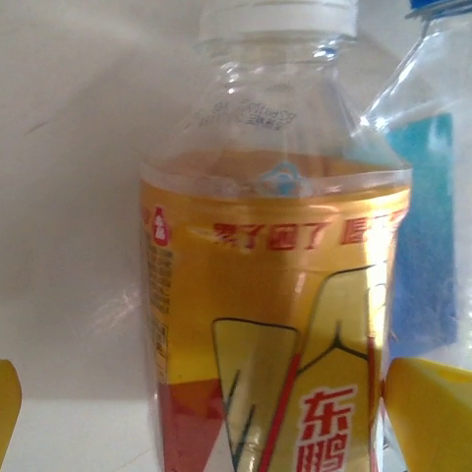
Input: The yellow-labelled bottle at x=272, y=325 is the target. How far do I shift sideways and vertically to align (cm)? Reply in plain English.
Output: Go 1.2 cm right and 2.8 cm up.
